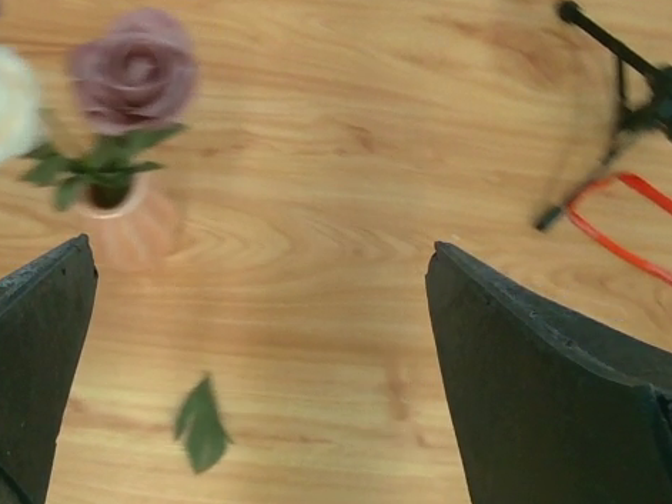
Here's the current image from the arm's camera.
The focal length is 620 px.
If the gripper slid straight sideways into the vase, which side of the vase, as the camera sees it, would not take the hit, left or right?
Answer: Left.
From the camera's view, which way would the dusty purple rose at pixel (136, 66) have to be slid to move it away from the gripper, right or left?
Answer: Left.
